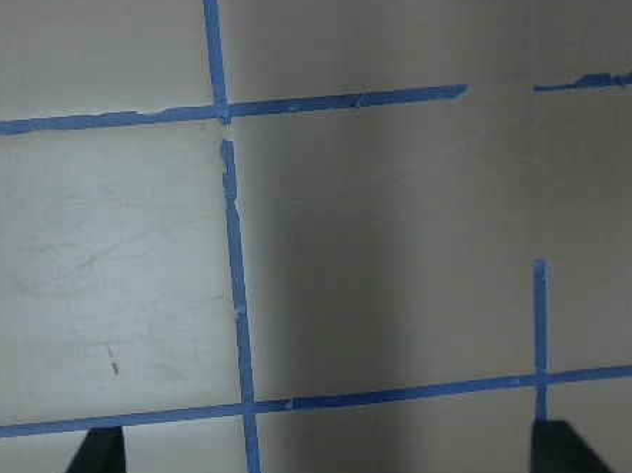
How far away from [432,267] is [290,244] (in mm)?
115

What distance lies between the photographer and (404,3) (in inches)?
19.12

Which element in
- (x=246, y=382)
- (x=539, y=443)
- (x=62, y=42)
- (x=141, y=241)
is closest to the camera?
(x=539, y=443)

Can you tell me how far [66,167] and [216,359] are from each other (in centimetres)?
19.0

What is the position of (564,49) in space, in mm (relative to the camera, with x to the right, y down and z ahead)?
(188, -142, 507)

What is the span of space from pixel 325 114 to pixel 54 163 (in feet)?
0.677

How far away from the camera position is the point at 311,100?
493 millimetres

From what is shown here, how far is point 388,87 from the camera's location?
0.498 meters

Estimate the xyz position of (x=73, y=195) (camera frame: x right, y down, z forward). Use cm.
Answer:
(-18.3, -3.0, 48.7)

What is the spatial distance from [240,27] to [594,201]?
1.009 feet

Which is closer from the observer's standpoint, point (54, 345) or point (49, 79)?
point (49, 79)

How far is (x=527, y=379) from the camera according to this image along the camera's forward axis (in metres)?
0.563

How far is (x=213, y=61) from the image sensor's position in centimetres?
47.8

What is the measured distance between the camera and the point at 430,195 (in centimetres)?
52.0

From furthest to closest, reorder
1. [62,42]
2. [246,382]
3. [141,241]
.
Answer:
[246,382], [141,241], [62,42]

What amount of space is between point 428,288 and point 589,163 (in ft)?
0.521

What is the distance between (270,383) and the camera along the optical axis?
21.21 inches

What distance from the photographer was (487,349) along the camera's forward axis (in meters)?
0.554

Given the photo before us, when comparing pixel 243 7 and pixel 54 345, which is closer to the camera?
pixel 243 7

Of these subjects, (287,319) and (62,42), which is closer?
(62,42)

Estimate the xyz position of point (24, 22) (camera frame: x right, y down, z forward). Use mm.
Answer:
(-209, -154, 456)

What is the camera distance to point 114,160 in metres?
0.485

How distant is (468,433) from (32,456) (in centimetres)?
35.7
